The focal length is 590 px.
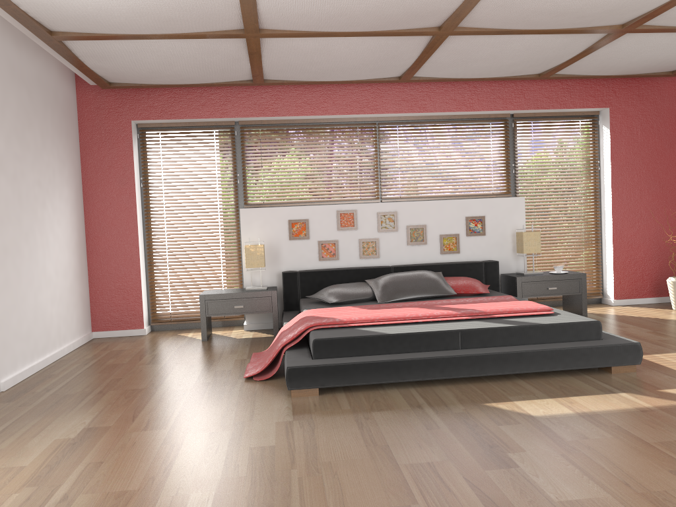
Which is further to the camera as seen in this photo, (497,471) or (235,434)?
(235,434)

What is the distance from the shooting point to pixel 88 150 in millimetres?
5656

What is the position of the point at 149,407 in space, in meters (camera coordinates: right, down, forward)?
(-1.08, 0.88, 3.34)

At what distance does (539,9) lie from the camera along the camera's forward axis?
3.80 m

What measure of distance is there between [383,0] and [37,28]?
225 centimetres

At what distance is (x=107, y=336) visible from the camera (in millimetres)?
5727

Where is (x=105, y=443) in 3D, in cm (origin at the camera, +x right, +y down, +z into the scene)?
(-111, 91, 280)

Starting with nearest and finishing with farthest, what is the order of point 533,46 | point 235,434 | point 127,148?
point 235,434, point 533,46, point 127,148

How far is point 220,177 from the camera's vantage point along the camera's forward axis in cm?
597

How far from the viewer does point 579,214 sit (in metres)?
6.44

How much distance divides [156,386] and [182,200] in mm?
2576

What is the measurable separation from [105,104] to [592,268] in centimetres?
535

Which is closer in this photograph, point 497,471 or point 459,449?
point 497,471

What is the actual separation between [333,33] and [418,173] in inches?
89.8

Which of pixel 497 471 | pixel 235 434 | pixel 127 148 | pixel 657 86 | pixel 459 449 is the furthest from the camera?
pixel 657 86

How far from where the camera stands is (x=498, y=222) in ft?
19.7

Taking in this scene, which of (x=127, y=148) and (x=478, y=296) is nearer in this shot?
(x=478, y=296)

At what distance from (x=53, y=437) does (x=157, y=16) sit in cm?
249

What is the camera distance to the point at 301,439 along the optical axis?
2.72 m

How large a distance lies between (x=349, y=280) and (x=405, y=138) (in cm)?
168

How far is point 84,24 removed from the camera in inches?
149

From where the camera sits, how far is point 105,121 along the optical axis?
18.6 feet

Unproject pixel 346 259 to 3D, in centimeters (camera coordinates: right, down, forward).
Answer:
(9, 6, 586)
